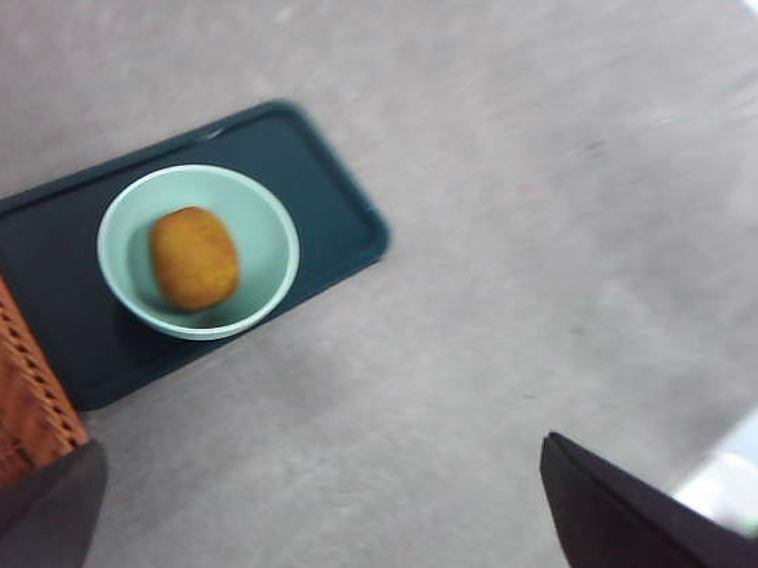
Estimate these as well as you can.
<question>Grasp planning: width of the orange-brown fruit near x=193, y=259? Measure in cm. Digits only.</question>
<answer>5.4</answer>
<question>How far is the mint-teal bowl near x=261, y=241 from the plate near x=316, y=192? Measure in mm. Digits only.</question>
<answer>85</answer>
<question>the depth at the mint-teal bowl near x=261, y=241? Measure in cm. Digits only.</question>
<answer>43.5</answer>
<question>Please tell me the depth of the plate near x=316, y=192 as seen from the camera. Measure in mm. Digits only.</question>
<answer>497</answer>
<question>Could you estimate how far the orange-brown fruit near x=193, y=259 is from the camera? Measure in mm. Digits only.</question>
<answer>399</answer>
